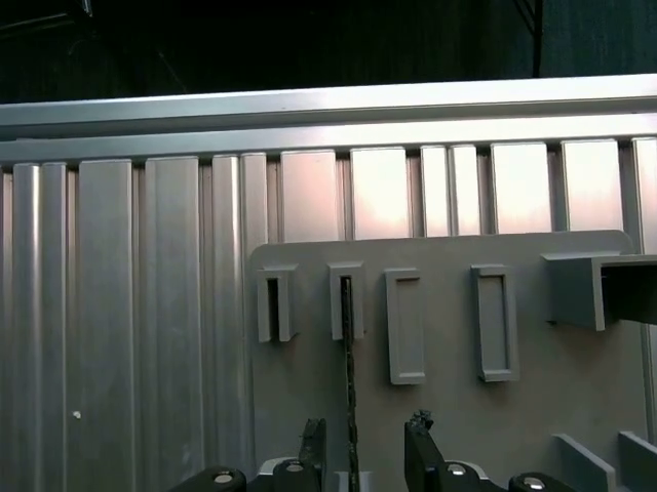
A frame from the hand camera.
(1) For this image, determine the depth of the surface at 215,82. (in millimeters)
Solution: 1045 mm.
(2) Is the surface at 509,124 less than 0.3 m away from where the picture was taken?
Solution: Yes.
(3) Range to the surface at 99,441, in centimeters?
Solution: 22.6 cm.
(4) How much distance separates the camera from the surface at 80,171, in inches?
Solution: 9.1 in.
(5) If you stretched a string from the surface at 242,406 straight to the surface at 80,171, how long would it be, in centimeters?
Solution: 16.3 cm.
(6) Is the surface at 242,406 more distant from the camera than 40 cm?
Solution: No.
